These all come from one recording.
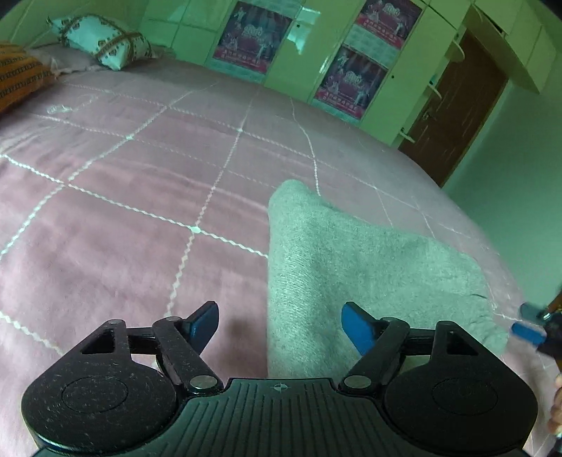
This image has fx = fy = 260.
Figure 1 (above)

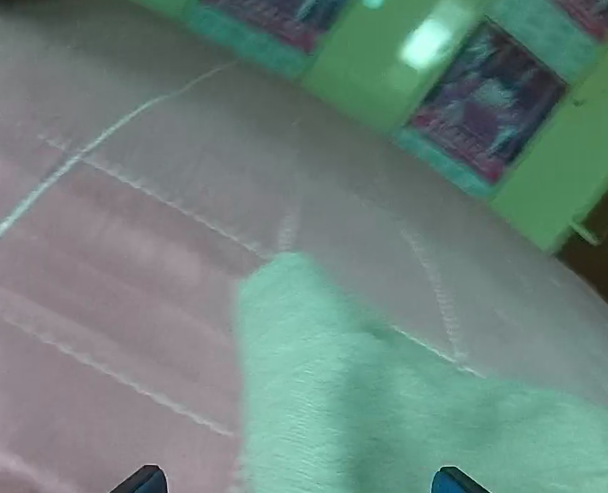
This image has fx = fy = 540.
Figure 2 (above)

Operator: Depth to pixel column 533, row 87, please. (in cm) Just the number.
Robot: 165.6
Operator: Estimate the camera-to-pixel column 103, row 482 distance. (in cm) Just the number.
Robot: 17.1
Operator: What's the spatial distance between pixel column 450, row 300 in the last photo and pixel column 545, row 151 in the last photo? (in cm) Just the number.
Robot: 148.1
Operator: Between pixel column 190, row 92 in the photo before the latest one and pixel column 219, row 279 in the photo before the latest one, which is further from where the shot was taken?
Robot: pixel column 190, row 92 in the photo before the latest one
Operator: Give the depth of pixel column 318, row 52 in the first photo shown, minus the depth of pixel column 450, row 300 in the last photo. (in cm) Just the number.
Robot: 91.5
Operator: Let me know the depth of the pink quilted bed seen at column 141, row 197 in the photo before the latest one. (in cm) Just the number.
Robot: 23.4
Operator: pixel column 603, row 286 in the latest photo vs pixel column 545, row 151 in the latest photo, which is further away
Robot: pixel column 603, row 286 in the latest photo
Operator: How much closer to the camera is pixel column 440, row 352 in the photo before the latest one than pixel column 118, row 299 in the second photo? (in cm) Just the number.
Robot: 18.8
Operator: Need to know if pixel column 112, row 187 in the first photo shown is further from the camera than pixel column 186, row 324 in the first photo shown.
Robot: yes
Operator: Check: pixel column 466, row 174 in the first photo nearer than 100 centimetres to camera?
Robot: no
